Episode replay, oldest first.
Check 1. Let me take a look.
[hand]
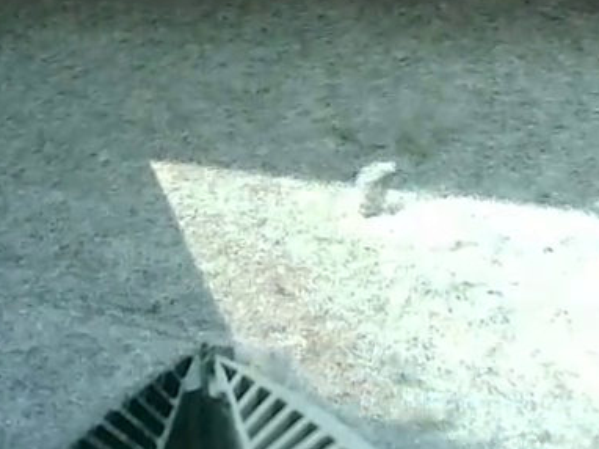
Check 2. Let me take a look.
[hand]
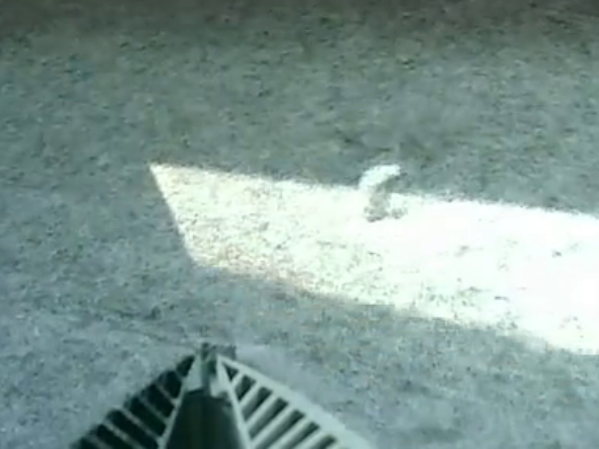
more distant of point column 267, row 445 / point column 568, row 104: point column 568, row 104
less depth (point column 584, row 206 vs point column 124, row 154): point column 584, row 206
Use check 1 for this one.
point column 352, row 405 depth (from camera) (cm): 22.1
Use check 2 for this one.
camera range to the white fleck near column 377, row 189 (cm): 28.4
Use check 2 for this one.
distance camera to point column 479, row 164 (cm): 29.0
